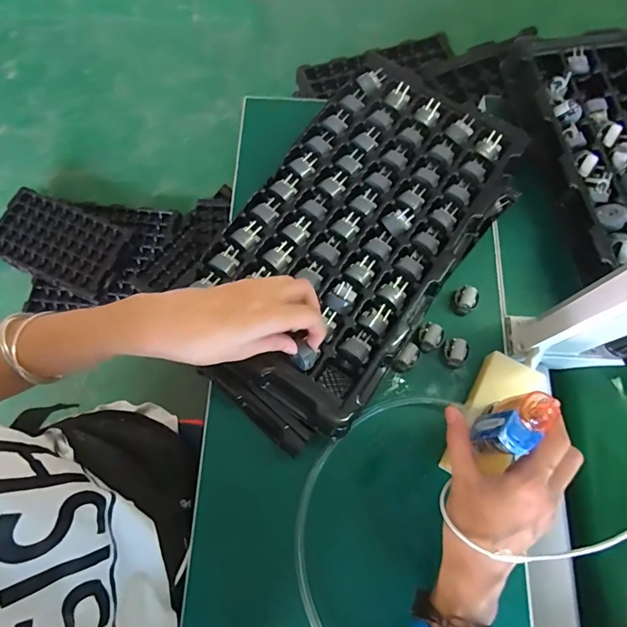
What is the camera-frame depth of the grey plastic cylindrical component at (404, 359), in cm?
42.2
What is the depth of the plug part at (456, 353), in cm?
42.5
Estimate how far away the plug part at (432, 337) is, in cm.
42.9
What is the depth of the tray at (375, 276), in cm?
42.9
